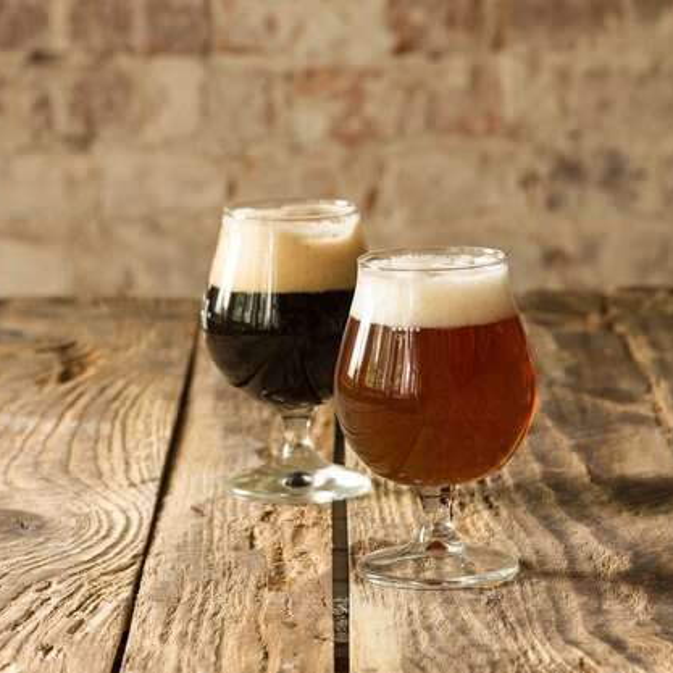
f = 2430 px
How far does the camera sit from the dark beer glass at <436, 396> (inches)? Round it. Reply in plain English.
From where the picture was taken, the dark beer glass at <436, 396> is about 45 in away.
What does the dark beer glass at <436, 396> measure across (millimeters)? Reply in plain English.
In reality, the dark beer glass at <436, 396> is 93 mm wide.
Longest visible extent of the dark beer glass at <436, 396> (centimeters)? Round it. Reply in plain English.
Physically, the dark beer glass at <436, 396> is about 16 cm in length.
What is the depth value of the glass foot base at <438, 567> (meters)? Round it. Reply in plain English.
Seen from the camera, the glass foot base at <438, 567> lies at a depth of 1.16 m.
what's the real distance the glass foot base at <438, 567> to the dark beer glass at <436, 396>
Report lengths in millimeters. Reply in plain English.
Between the glass foot base at <438, 567> and the dark beer glass at <436, 396>, the distance is 86 mm.
